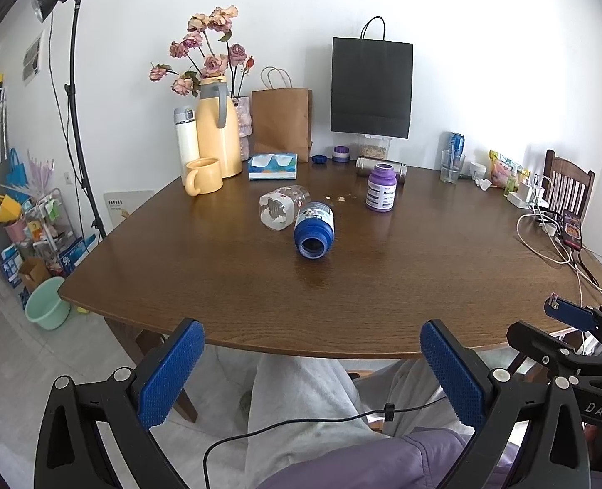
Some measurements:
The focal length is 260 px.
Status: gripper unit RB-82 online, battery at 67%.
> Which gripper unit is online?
The gripper unit online is RB-82.
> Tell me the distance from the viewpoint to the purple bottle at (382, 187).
54.2 centimeters.
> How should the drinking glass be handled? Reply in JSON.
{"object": "drinking glass", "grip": "gentle, around the sides", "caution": "keep it upright and mind the can in it"}
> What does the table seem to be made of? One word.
Wood
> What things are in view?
There is a table with bottles, a mug, a pitcher, flowers, paper bags, a drink can and some cables, with a chair behind it.
